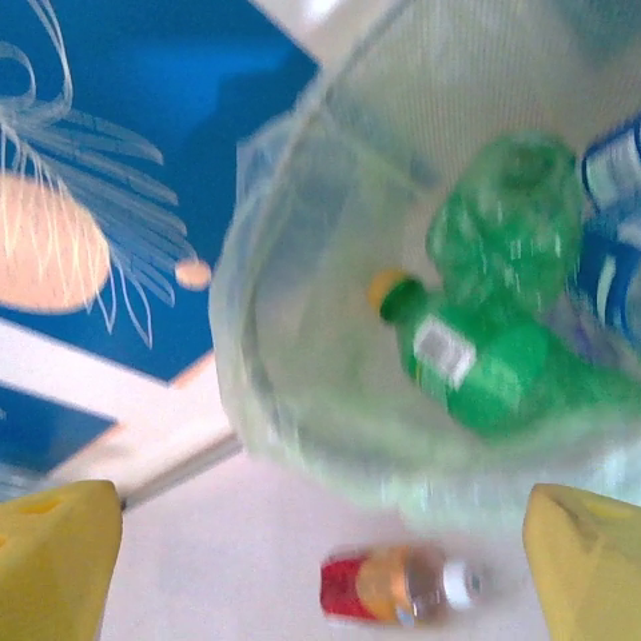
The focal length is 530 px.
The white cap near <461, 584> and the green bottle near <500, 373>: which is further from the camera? Comparing the green bottle near <500, 373> and the white cap near <461, 584>, the more distant object is the white cap.
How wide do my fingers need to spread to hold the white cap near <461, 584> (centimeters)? The span of the white cap near <461, 584> from edge to edge is 2.6 centimeters.
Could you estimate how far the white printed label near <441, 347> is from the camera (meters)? The white printed label near <441, 347> appears at a camera distance of 0.244 meters.
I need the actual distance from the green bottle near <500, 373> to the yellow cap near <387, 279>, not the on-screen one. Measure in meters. The Euclidean distance from the green bottle near <500, 373> to the yellow cap near <387, 279> measures 0.093 meters.
